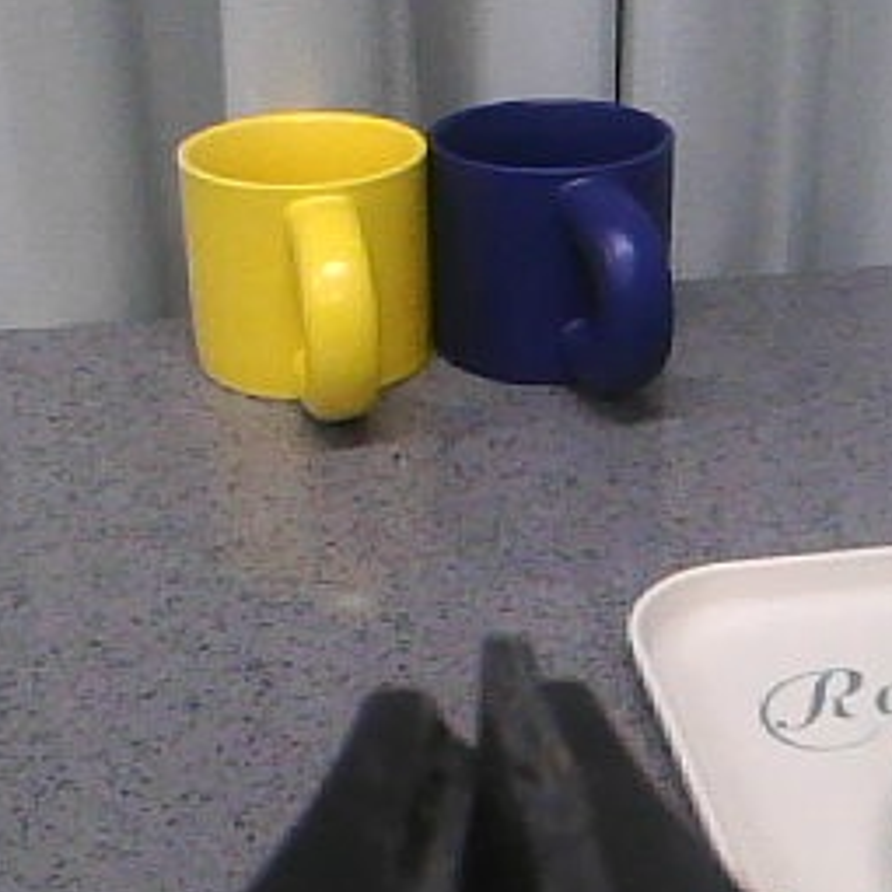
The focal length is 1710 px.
In reality, the yellow mug is 8.2 cm wide.
